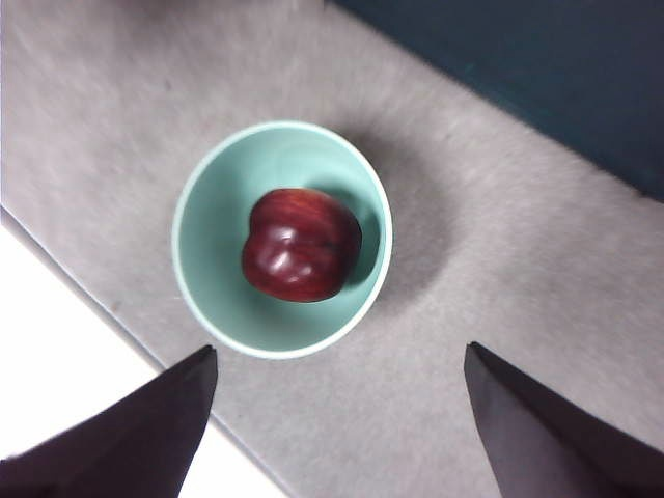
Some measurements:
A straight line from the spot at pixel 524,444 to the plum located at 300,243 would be 15.8 cm long.
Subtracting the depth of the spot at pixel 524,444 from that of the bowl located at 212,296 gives 17.6 cm.
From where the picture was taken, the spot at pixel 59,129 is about 35.4 cm away.
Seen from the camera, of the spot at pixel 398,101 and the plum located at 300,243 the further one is the spot at pixel 398,101.
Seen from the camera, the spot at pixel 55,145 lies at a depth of 35.4 cm.
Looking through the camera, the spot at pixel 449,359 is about 26.3 cm away.
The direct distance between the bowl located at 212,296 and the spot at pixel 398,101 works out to 16.0 cm.
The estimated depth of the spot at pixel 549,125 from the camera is 25.3 cm.
